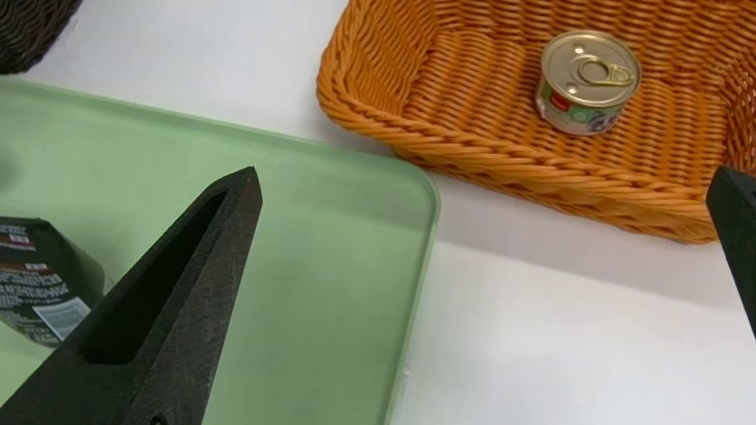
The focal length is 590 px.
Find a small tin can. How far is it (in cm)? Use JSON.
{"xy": [590, 79], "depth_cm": 38.6}
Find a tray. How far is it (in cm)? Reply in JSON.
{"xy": [99, 165], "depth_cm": 38.8}
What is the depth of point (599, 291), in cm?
36.4
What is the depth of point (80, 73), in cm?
42.9
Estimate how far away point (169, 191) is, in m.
0.38
